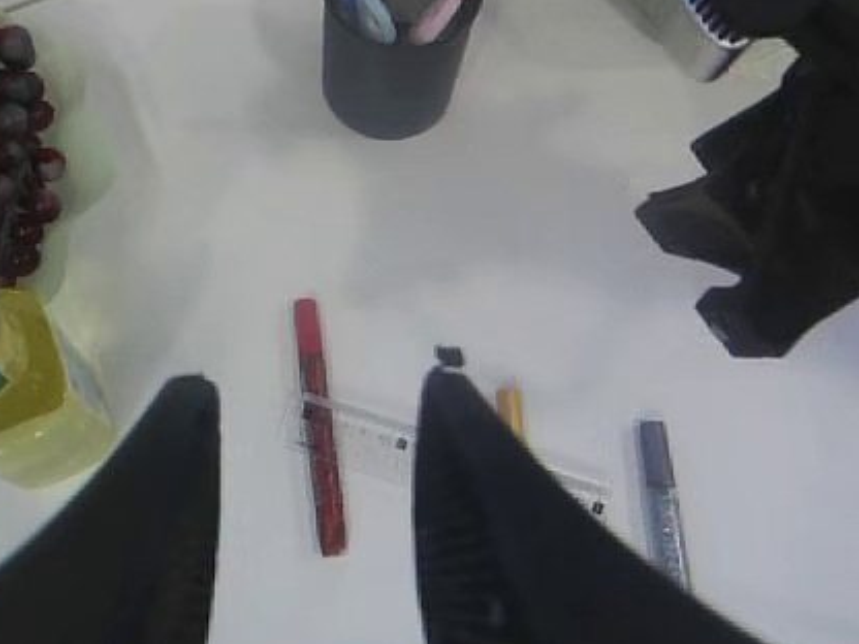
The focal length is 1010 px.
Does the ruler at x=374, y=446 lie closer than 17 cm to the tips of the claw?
No
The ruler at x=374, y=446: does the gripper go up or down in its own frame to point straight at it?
Down
